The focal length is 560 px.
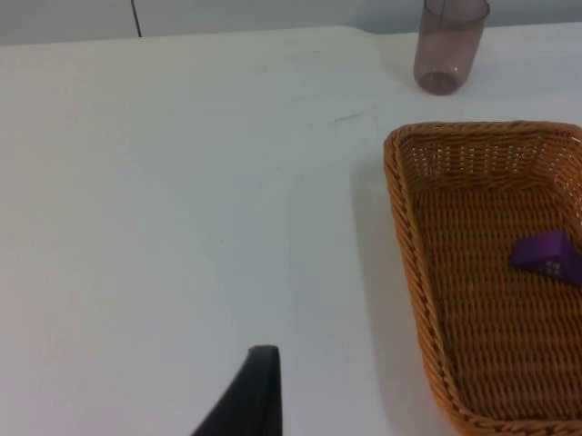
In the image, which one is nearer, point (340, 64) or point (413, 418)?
point (413, 418)

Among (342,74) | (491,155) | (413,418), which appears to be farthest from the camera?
(342,74)

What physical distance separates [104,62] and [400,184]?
44.5 cm

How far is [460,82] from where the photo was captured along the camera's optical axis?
66.4 cm

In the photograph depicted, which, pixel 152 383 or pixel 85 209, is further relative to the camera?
pixel 85 209

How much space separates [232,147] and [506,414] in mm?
374

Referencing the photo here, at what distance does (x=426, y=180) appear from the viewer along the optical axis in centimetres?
55.4

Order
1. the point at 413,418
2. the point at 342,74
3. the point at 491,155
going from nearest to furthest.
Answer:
the point at 413,418
the point at 491,155
the point at 342,74

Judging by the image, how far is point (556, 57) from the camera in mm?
726

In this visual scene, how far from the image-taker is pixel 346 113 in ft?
2.128

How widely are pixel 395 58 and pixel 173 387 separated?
506 mm

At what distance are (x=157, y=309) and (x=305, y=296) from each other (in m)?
0.125

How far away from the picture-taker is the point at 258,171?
584 mm

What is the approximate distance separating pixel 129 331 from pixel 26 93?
37.5 cm

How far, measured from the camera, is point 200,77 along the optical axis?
2.287ft

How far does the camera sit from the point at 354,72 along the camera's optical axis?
705 millimetres

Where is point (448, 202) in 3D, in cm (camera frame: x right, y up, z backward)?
(15.0, 2.5, -54.3)

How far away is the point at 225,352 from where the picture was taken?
1.456 feet

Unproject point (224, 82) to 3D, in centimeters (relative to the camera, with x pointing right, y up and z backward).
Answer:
(-8.7, 18.1, -69.1)

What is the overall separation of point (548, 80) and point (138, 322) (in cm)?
56.1

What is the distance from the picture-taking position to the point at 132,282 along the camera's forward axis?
0.488 metres

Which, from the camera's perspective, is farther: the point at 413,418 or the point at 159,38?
the point at 159,38

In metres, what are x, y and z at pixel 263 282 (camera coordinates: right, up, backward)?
(-0.027, -0.048, -0.489)
